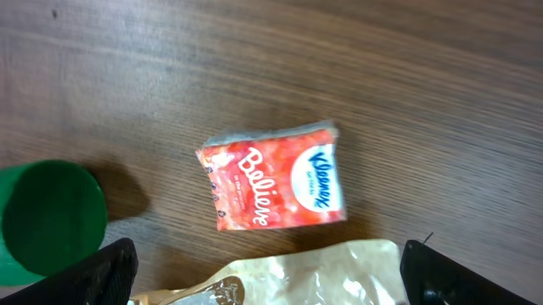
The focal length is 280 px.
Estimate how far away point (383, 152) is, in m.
0.162
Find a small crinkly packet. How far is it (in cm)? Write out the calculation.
Position in the image: (270, 168)
Endpoints: (211, 187), (336, 170)
Apparent span = sqrt((336 - 211)^2 + (187 - 170)^2) = 126 px
Physical span ≈ 6.3 cm
Depth = focal length * physical span / apparent span = 280 * 6.3 / 126 = 14.0 cm
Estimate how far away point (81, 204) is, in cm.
16.4
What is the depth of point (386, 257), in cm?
15.9
